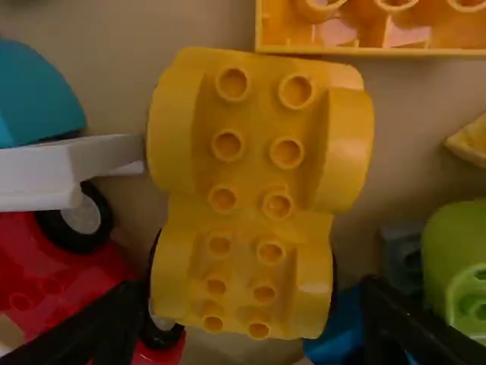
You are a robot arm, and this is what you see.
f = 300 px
does the white block near (38, 179) fall within 2.8 centimetres of gripper tips
1. No
2. Yes
Answer: 1.
How far must I push the gripper forward so the fingertips line up with the blue block near (337, 328)? Give it in cm.
Answer: 0.7 centimetres
Which way and how far, on each of its three axes, should the hand travel to reach the red wheeled car near (45, 267)?
1. right: 7.1 centimetres, up: 0.2 centimetres, forward: 0.9 centimetres
2. left: 7.1 centimetres, up: 0.2 centimetres, forward: 0.9 centimetres
Answer: 2.
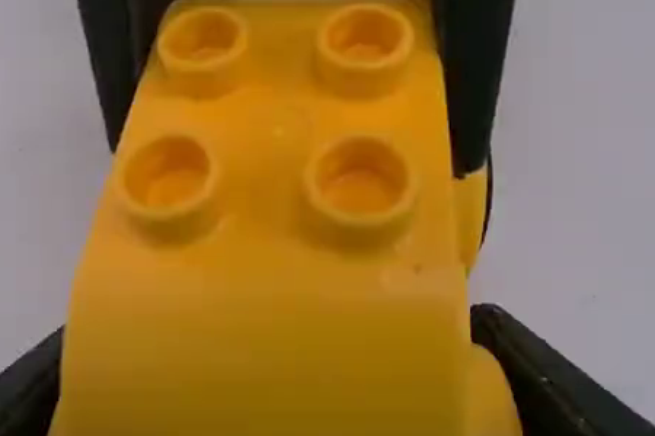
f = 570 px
does the block near (278, 115) fall within 10 centimetres of gripper tips
1. No
2. Yes
Answer: 2.
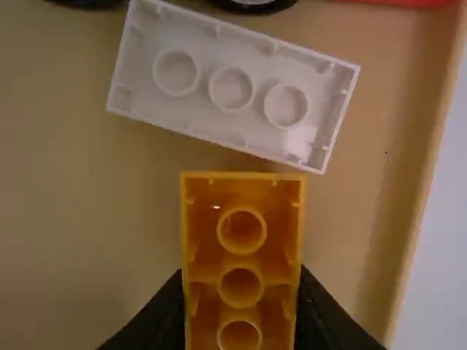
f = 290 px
does the upturned white block near (230, 91) fall within 3 centimetres of gripper tips
1. No
2. Yes
Answer: 1.
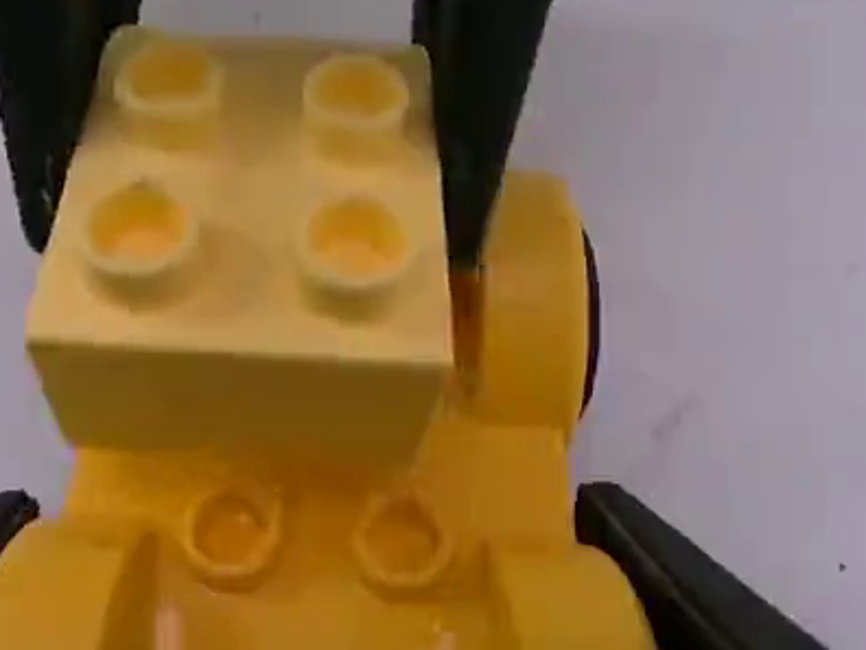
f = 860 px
does the pale block near (252, 180) fall within 3 centimetres of gripper tips
1. Yes
2. No
Answer: 2.
